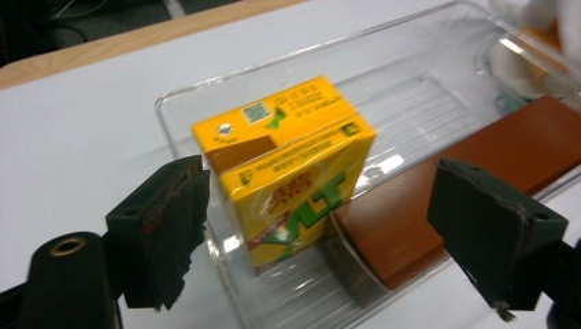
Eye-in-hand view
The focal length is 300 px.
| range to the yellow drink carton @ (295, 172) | 10.9 centimeters. |
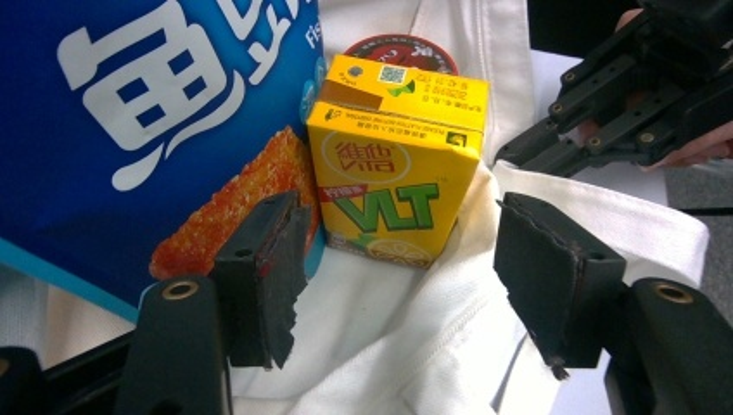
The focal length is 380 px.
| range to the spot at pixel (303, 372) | 19.0 centimeters. |
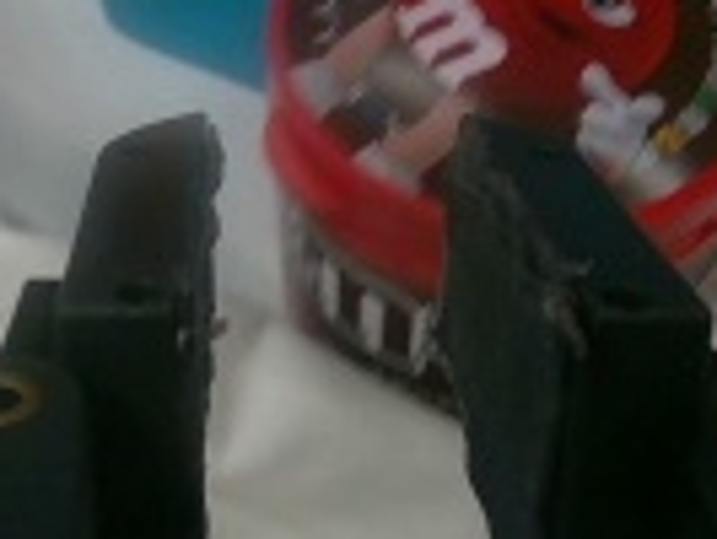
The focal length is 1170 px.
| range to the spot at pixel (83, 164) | 22.5 centimeters. |
